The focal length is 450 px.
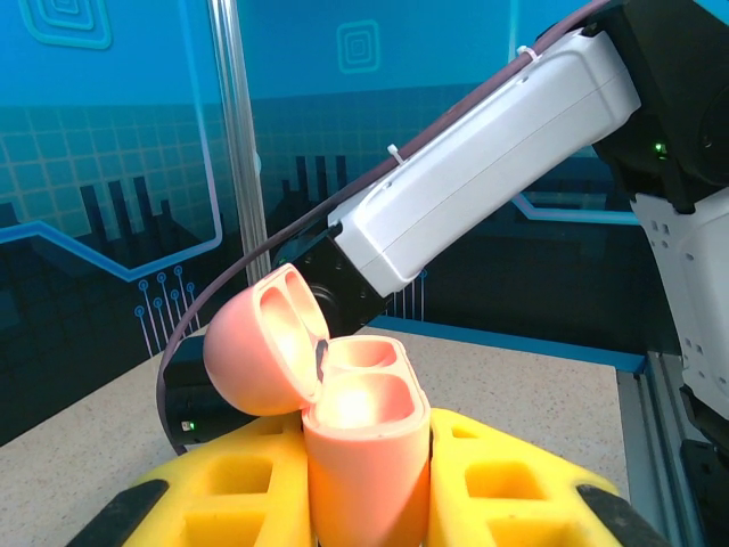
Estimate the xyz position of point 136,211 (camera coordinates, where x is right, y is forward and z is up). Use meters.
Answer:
(-0.361, 0.697, 0.097)

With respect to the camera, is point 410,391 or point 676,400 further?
point 676,400

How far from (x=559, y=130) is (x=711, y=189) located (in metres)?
0.10

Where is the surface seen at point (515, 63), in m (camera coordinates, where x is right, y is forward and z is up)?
(0.089, 0.259, 0.123)

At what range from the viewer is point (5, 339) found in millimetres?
549

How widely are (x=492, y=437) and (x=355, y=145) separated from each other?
748mm

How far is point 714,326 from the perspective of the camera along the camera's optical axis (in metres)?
0.30

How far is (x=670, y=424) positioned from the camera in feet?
1.75

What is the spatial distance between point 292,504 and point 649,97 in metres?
0.26

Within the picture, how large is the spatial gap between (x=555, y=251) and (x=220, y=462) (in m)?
0.71

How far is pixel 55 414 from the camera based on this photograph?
0.61m

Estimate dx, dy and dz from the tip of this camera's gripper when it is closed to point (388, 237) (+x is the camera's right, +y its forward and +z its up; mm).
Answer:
(13, 159, 54)

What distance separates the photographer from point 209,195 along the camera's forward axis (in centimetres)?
82.9

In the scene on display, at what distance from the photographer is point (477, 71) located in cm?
65.8

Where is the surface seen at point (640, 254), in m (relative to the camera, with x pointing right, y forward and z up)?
(0.407, 0.647, 0.027)

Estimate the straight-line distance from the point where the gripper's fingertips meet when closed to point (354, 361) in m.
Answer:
0.02

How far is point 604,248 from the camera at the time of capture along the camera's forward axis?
2.185 feet

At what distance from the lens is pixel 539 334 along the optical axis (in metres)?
0.75

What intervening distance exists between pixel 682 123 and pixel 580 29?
0.08 m

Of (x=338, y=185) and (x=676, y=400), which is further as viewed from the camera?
(x=338, y=185)

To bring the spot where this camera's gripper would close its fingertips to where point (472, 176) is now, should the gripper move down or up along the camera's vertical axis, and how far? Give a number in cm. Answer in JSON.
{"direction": "up", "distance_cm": 8.9}

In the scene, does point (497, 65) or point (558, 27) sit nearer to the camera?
point (558, 27)

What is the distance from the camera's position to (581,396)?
23.18 inches

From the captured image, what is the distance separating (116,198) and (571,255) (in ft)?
2.31

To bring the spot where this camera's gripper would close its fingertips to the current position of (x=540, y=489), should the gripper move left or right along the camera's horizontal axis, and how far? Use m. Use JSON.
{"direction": "right", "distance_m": 0.027}

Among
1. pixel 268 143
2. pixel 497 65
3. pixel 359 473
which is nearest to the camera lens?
pixel 359 473

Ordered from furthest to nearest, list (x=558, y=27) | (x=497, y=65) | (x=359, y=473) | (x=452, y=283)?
(x=452, y=283) → (x=497, y=65) → (x=558, y=27) → (x=359, y=473)
